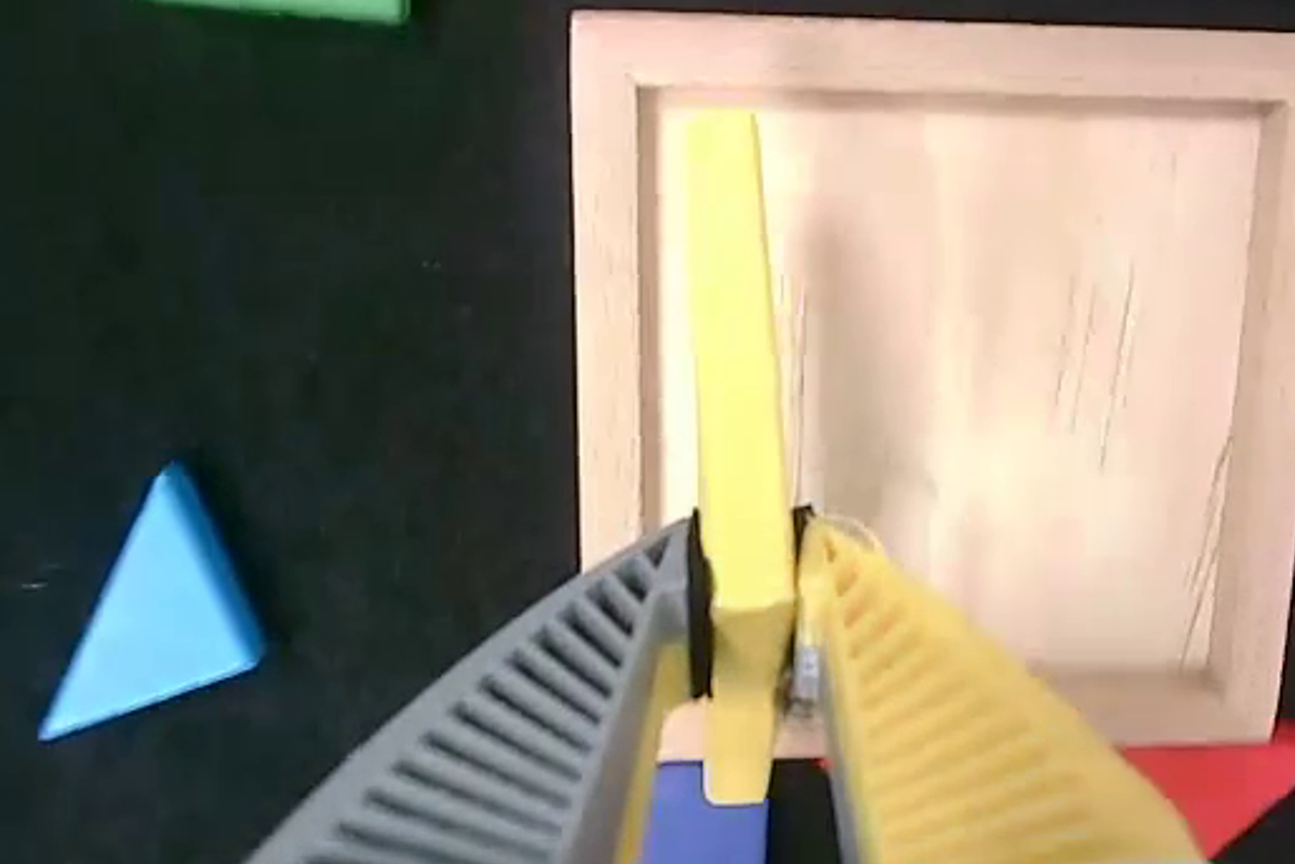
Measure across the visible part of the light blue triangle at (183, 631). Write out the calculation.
Physical span ≈ 2.5 cm
Edge pixels: (101, 594), (254, 664)
Span in pixels = √((254 - 101)² + (664 - 594)²) = 168 px
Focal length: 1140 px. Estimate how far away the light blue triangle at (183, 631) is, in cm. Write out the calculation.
Distance from the camera = focal length × physical span / span in pixels = 1140 × 2.5 / 168 = 17.0 cm
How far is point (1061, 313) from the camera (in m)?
0.19
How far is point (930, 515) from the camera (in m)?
0.19
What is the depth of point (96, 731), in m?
0.18
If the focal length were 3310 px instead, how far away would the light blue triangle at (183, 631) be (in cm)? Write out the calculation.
Distance from the camera = focal length × physical span / span in pixels = 3310 × 2.5 / 168 = 49.3 cm
